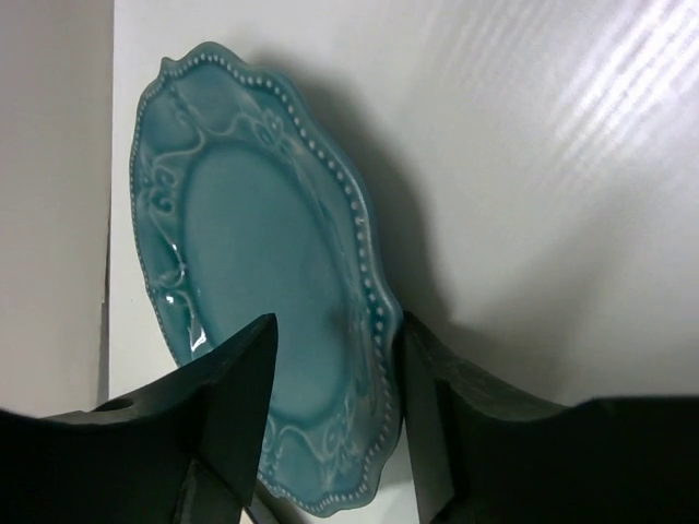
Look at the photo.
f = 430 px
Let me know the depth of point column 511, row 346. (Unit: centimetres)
about 12.4 centimetres
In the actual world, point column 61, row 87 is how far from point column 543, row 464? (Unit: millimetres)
about 387 millimetres
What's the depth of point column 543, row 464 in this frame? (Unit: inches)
about 1.7 inches
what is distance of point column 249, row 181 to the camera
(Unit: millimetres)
about 178 millimetres
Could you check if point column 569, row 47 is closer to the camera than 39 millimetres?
no
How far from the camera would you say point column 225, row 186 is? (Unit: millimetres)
about 192 millimetres
